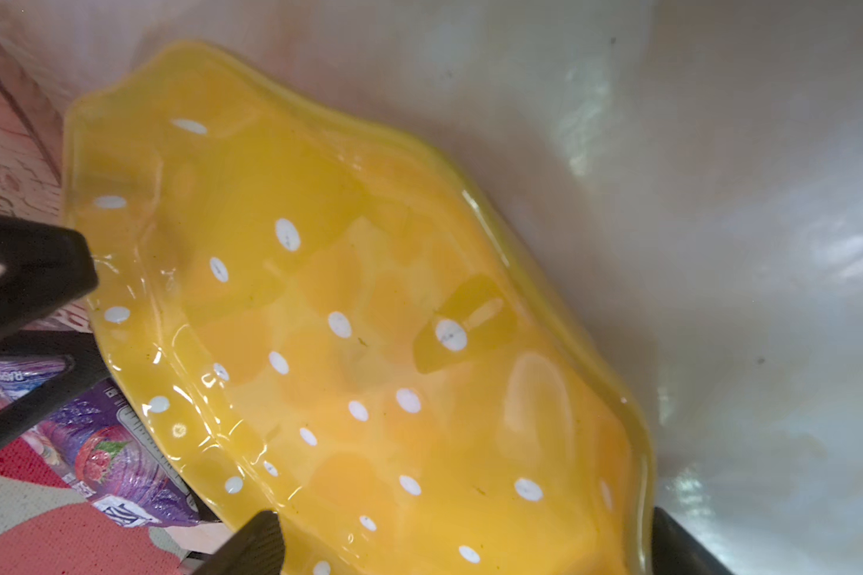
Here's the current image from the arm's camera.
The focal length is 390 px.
Query: fingertips to the purple candy bag at column 111, row 463, forward component along the approach axis only? Roughly is fine. Don't use digits.
Result: Ten centimetres.
Query: side-to-side offset of the purple candy bag at column 111, row 463 from fingertips
Roughly is fine. Don't use digits.
Result: Nineteen centimetres left.
